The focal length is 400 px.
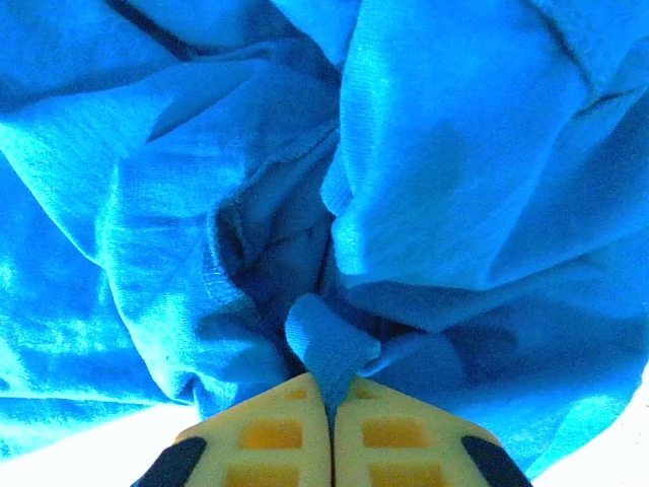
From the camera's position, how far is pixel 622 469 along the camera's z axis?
0.181m

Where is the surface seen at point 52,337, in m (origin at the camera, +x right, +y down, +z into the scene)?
(-0.091, 0.030, 0.131)

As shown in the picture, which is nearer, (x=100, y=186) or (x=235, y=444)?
(x=235, y=444)

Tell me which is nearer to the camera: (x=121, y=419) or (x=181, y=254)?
(x=181, y=254)

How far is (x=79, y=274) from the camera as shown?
0.132m

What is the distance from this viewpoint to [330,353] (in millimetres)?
86

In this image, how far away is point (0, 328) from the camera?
128 mm

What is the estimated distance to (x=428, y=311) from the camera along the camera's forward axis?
0.106m

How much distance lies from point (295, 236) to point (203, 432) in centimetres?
5.9

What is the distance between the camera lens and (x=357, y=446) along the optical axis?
0.061 meters

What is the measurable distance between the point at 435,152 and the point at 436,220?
0.051 ft

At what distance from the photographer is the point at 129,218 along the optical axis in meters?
0.107

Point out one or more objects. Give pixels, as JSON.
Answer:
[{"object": "t-shirt", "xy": [325, 340]}]

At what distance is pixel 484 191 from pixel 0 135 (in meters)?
0.124

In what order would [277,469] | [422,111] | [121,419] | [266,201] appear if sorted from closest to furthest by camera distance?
1. [277,469]
2. [422,111]
3. [266,201]
4. [121,419]

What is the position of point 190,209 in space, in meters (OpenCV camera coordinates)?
(-0.037, -0.010, 0.109)

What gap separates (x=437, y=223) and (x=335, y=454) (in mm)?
54

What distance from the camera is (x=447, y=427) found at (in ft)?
0.214
